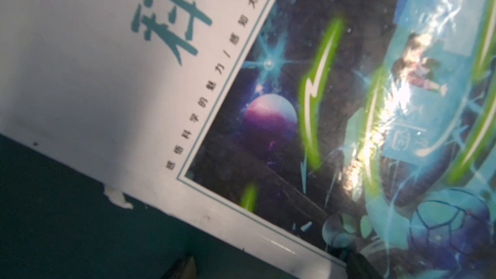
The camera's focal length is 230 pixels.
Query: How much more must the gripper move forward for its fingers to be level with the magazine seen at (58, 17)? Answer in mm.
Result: 16 mm
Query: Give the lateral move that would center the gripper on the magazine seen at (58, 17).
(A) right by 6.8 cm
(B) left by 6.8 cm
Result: B
